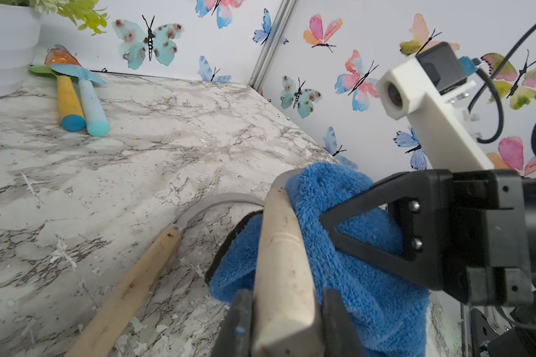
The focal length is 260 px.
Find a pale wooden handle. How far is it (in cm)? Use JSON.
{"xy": [87, 354], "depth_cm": 17.3}
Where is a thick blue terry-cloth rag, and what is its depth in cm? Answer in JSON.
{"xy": [384, 302], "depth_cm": 15.0}
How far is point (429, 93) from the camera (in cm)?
15.5
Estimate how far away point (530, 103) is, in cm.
52.7
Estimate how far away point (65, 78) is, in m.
0.376
